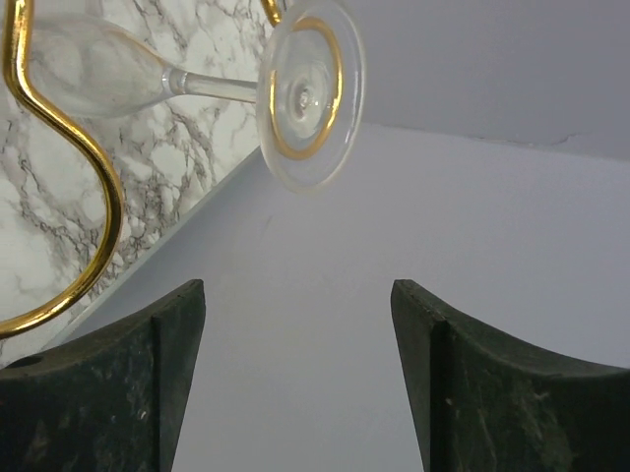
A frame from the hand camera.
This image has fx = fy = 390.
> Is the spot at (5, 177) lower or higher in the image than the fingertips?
higher
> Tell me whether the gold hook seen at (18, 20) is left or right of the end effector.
left
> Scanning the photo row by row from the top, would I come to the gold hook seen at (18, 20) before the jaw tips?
yes
